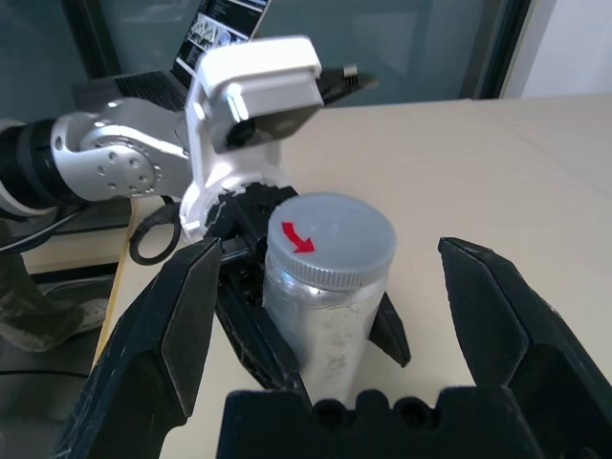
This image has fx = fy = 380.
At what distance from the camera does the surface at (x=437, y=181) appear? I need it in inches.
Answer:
20.0 in from the camera.
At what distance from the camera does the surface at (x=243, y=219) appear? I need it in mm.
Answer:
The surface at (x=243, y=219) sits about 197 mm away.
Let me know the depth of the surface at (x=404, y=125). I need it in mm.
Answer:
Around 663 mm.
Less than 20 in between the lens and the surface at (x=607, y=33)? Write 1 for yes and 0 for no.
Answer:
0
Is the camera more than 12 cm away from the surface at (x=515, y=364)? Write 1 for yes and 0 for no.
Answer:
0
